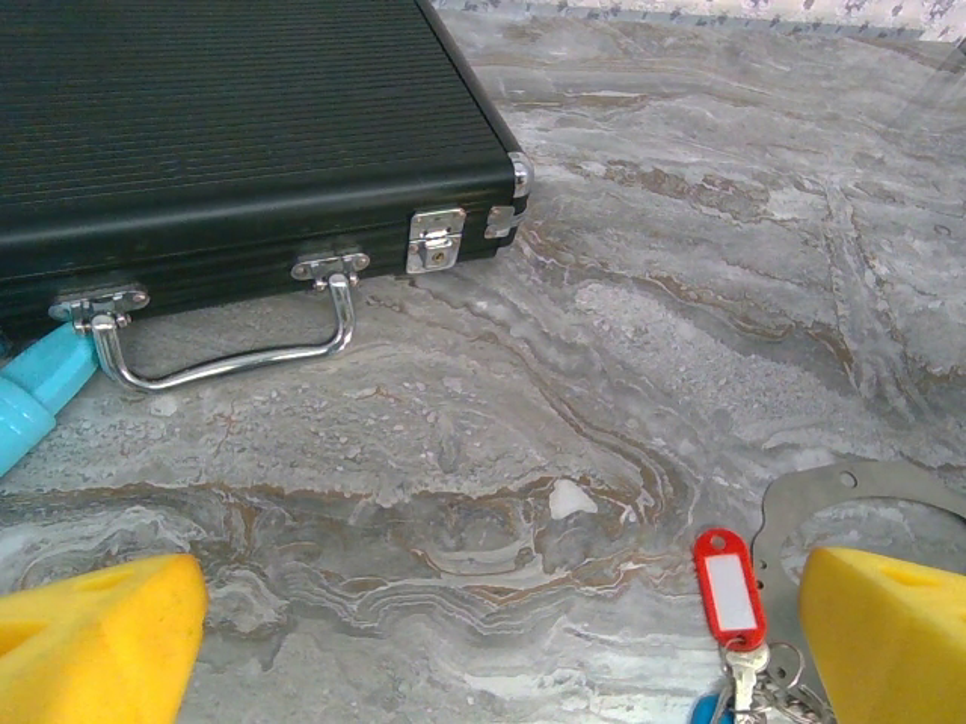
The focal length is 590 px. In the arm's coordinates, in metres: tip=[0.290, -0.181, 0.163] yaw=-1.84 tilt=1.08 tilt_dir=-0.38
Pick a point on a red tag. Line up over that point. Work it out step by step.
Red tag: pixel (729, 585)
Going straight down, the gripper lands at: (413, 696)
Offset right in the image ~ 0.133 m
Offset up in the image ~ 0.045 m
Image right, in the arm's axes = (cos(yaw), sin(yaw)) = (cos(-1.84), sin(-1.84)) = (-0.266, -0.964)
Image up, in the arm's axes = (-sin(yaw), cos(yaw)) = (0.964, -0.266)
Move = offset right * image right + offset up * image up = 0.133 * (-0.266, -0.964) + 0.045 * (0.964, -0.266) = (0.008, -0.140) m
New position = tip + move = (0.290, -0.181) + (0.008, -0.140) = (0.298, -0.321) m
Distance to move = sqrt(0.008**2 + (-0.140)**2) = 0.140 m
Already lined up (within 0.02 m)? 0.140 >= 0.02, so no
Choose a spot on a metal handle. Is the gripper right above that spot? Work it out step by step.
Metal handle: pixel (230, 364)
Going straight down, the gripper lands at: (413, 696)
Offset right in the image ~ -0.091 m
Offset up in the image ~ 0.123 m
Image right, in the arm's axes = (cos(yaw), sin(yaw)) = (cos(-1.84), sin(-1.84)) = (-0.266, -0.964)
Image up, in the arm's axes = (-sin(yaw), cos(yaw)) = (0.964, -0.266)
Move = offset right * image right + offset up * image up = -0.091 * (-0.266, -0.964) + 0.123 * (0.964, -0.266) = (0.143, 0.055) m
New position = tip + move = (0.290, -0.181) + (0.143, 0.055) = (0.433, -0.126) m
Distance to move = sqrt(0.143**2 + 0.055**2) = 0.153 m
Lined up (within 0.02 m)? 0.153 >= 0.02, so no
